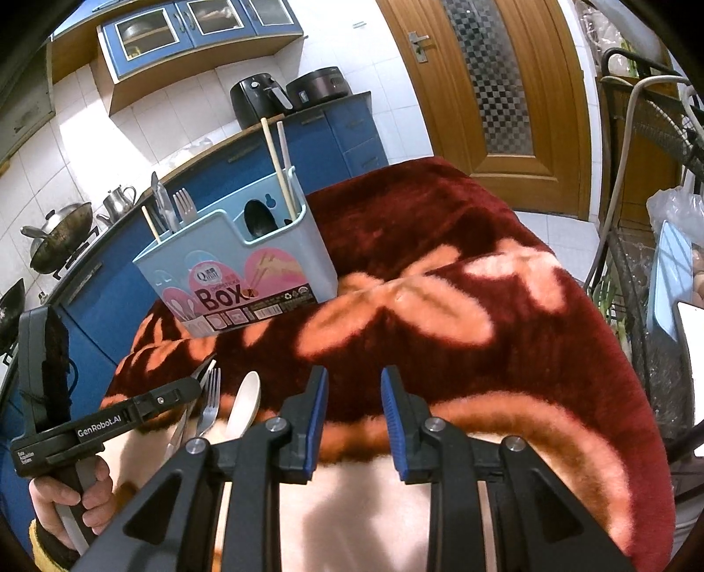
Prompt: Can you tell me whether the spot at pixel (341, 375) or the spot at pixel (378, 222) is closer to the camera?
Response: the spot at pixel (341, 375)

Prompt: Report the depth value at the spot at pixel (394, 88). I need it in centimetres. A rough figure will do.
Response: 106 cm

Prompt: Depth check: is the spot at pixel (486, 299) in front of the spot at pixel (504, 151) from the camera's point of view?
Response: yes

Prompt: For the spot at pixel (385, 98) and the spot at pixel (356, 246), whose distance to the camera is larger?
Response: the spot at pixel (385, 98)

